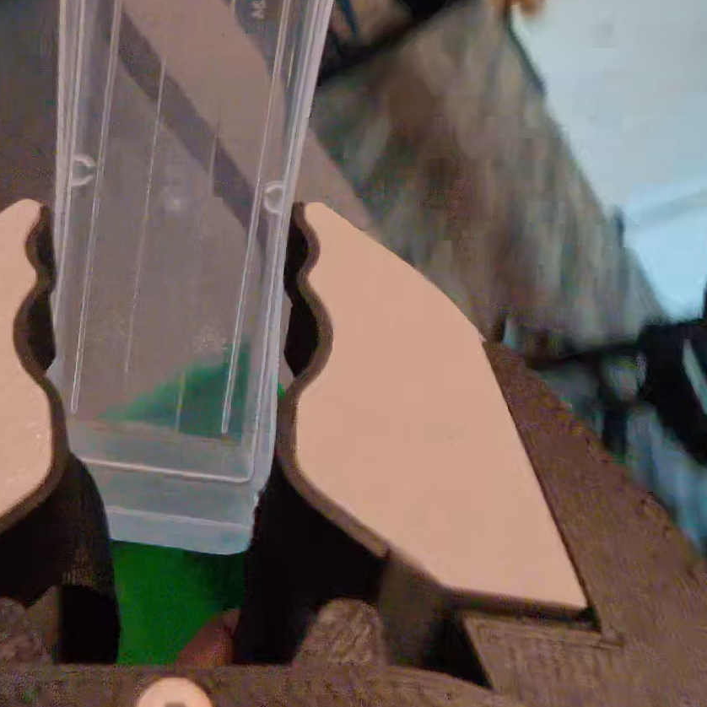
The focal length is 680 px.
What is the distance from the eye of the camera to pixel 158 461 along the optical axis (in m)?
0.14

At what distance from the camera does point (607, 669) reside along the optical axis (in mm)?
70

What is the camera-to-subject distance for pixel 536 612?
2.84 inches

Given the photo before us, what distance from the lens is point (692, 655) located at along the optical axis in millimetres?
72

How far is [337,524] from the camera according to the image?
0.07 meters

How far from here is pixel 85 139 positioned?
118 mm

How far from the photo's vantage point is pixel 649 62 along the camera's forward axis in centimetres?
441.8

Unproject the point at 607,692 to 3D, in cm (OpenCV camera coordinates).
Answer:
(1.8, 2.6, 6.8)

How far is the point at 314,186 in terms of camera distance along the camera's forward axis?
0.67m

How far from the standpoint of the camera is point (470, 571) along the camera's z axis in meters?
0.07
